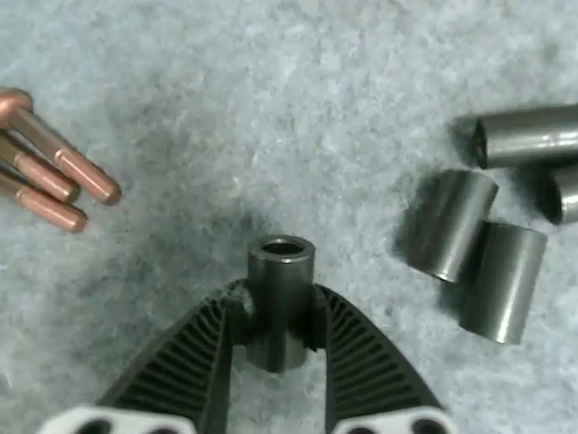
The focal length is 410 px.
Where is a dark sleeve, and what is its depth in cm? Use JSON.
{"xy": [281, 271], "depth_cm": 10.5}
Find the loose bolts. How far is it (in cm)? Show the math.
Position in the image: (59, 176)
Opposite edges: (7, 195), (64, 138)
Span in the image = sqrt((64 - 7)^2 + (195 - 138)^2) = 81 px
Real span: about 3.5 cm
Depth = focal length * real span / span in the image = 410 * 3.5 / 81 = 17.7 cm
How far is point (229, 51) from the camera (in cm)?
17.3
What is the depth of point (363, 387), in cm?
8.6
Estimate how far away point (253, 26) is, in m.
0.17
